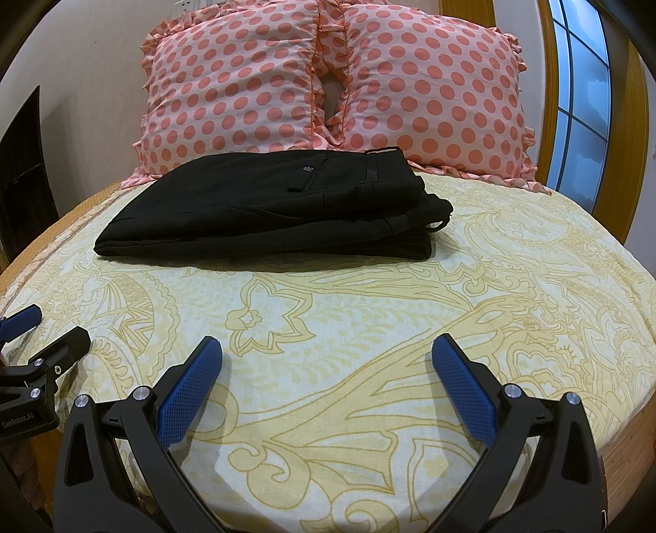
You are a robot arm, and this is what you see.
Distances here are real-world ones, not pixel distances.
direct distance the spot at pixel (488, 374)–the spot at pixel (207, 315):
14.2 centimetres.
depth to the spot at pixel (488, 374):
7.3 centimetres.
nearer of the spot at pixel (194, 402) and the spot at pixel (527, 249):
The spot at pixel (194, 402).
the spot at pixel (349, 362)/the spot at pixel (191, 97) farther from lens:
The spot at pixel (191, 97).
